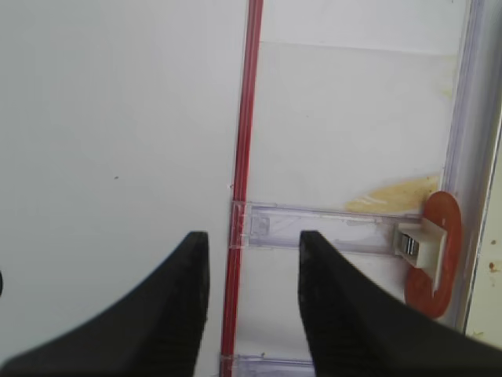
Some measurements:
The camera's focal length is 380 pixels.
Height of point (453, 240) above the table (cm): 4.5
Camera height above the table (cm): 30.4
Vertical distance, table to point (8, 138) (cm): 0.0
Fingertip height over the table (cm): 18.8
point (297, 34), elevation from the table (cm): 0.0
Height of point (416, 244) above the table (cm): 3.8
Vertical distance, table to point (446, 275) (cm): 4.7
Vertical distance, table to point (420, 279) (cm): 2.3
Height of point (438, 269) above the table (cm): 4.7
